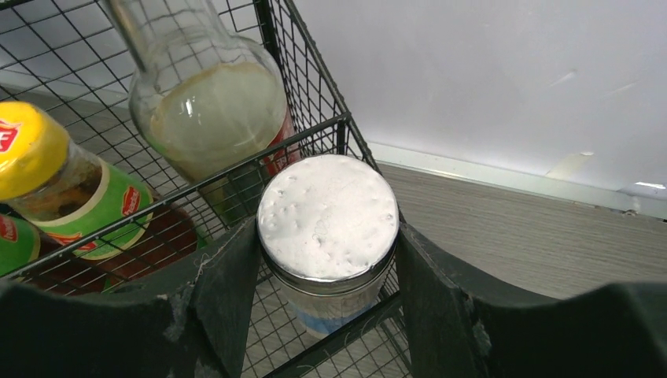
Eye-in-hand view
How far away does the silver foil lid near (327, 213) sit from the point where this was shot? 12.0cm.
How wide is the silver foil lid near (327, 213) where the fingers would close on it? 5.0cm.
